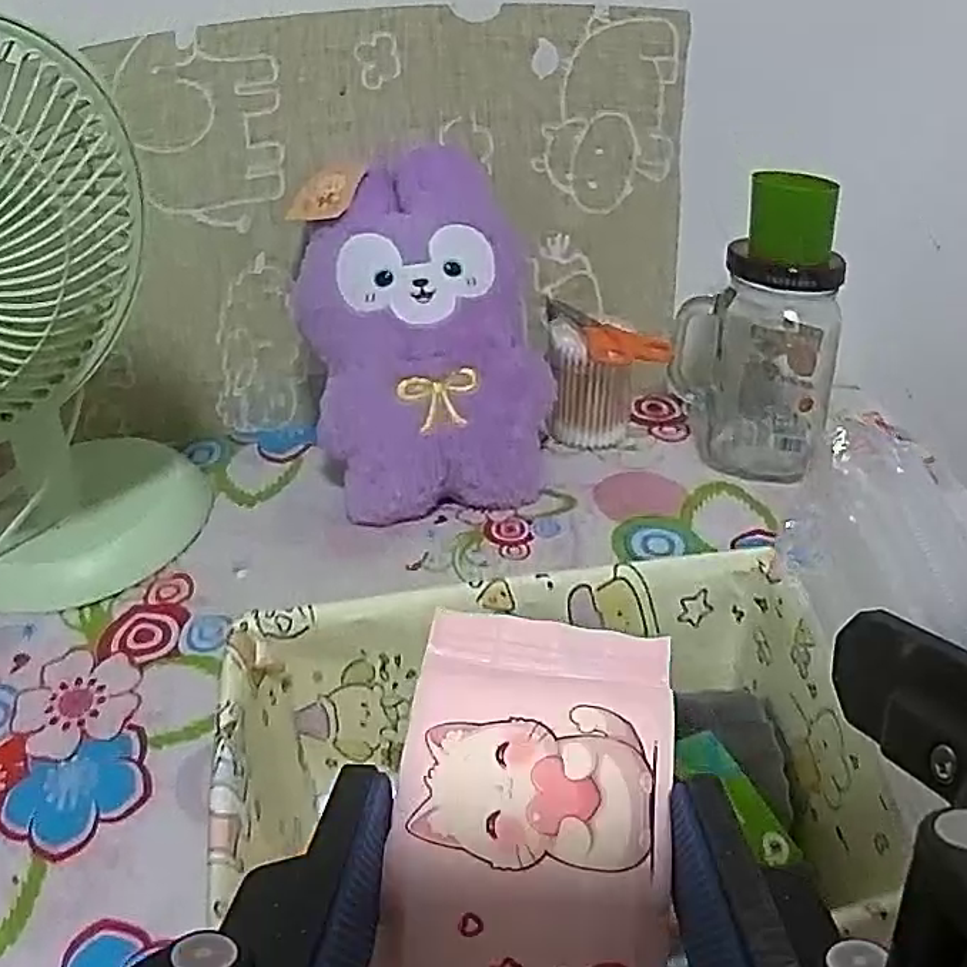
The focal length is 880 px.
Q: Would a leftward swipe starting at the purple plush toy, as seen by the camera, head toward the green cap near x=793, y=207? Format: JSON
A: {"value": "no"}
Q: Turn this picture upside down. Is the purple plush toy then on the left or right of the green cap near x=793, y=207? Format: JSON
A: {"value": "right"}
